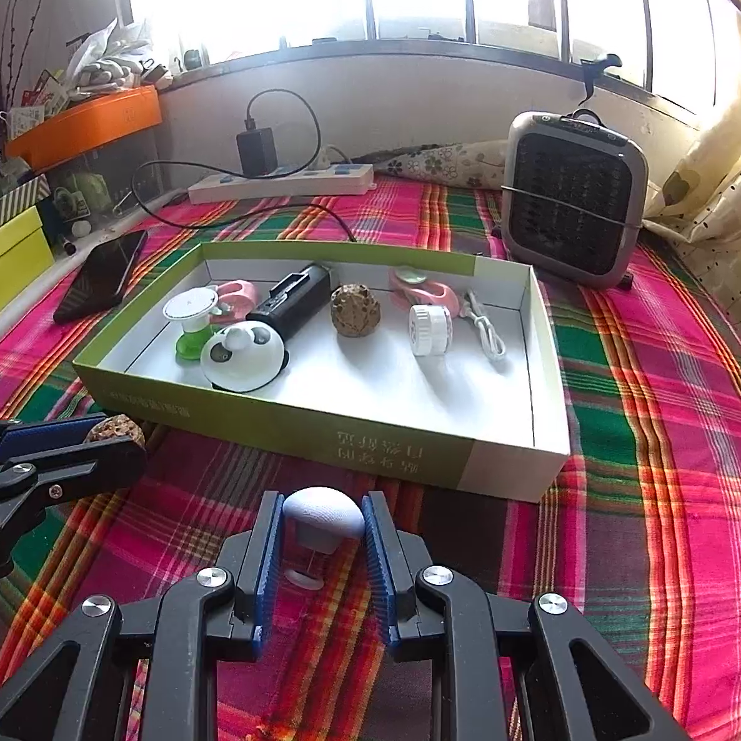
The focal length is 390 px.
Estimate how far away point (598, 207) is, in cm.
19.8
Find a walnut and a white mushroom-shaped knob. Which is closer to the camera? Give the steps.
Walnut: at (354, 307), depth ≈ 20.4 cm
White mushroom-shaped knob: at (327, 516), depth ≈ 10.6 cm
Depths: 10.6 < 20.4
Closer: white mushroom-shaped knob
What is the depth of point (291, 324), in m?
0.222
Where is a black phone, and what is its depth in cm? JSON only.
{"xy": [97, 287], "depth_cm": 30.8}
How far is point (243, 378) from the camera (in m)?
0.194
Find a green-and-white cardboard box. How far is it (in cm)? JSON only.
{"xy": [458, 420], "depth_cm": 17.4}
